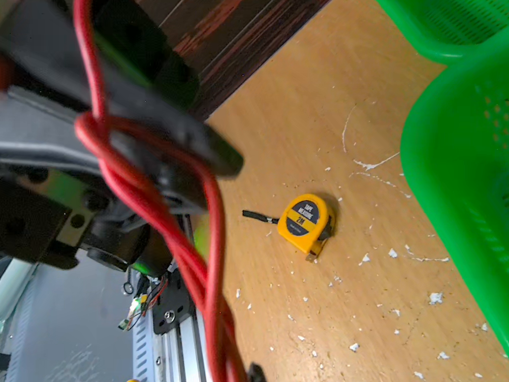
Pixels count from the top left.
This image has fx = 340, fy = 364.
[request] What does the yellow tape measure @ [306, 226] measure across, in centimeters? Format: JSON
[reply] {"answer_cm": 5.7}
